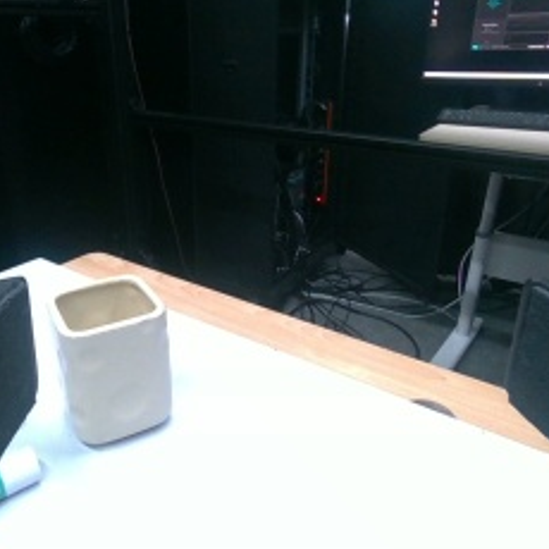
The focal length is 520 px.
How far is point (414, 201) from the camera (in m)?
1.87
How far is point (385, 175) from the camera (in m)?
2.01
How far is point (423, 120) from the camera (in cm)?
182.4
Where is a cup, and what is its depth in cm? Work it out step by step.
Location: (125, 380)
Edge pixels: (101, 280), (132, 432)
Size in the image = sqrt((132 - 101)**2 + (432 - 280)**2) = 155 px
Actual size ~ 12.7 cm
Distance from the camera = focal length * actual size / size in the image = 520 * 12.7 / 155 = 42.6 cm
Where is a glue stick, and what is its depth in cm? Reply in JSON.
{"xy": [13, 476], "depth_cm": 36.3}
